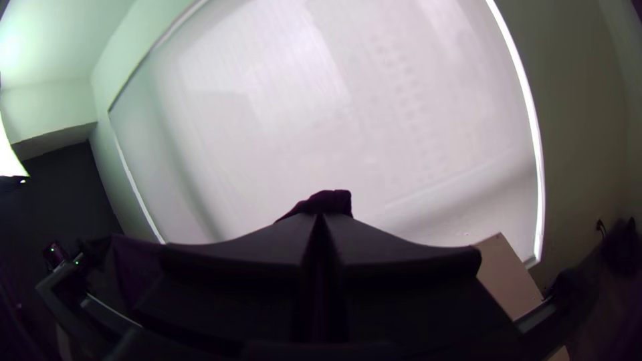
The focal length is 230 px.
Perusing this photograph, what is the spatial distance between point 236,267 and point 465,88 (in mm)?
759

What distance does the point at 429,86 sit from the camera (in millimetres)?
622

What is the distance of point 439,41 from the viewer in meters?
0.578

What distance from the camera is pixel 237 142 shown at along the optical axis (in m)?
0.798

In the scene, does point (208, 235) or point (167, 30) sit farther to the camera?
point (208, 235)

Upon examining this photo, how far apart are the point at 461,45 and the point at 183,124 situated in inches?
42.27

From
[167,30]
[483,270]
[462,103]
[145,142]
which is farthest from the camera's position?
[145,142]

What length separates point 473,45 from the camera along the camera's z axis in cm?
55.2

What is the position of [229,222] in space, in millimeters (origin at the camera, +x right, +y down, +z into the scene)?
(-395, 297, 902)

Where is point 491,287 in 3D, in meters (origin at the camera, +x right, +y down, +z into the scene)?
(0.453, 0.358, 0.407)

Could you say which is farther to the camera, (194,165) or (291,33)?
(194,165)

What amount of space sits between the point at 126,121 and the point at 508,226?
1.903 meters

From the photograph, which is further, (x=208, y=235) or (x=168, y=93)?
(x=208, y=235)

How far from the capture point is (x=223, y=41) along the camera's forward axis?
715mm

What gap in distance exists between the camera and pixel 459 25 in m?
0.547

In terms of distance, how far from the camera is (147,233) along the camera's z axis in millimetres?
1093

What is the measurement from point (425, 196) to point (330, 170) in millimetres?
336

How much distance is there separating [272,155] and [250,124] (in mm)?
133

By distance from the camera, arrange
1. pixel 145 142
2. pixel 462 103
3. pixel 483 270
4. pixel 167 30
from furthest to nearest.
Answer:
pixel 145 142, pixel 167 30, pixel 462 103, pixel 483 270

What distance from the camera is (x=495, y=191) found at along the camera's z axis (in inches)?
25.30

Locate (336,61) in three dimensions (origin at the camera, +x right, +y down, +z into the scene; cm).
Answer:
(4.6, -27.8, 66.0)

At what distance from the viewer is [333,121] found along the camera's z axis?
708 millimetres

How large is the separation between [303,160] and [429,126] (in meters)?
0.419
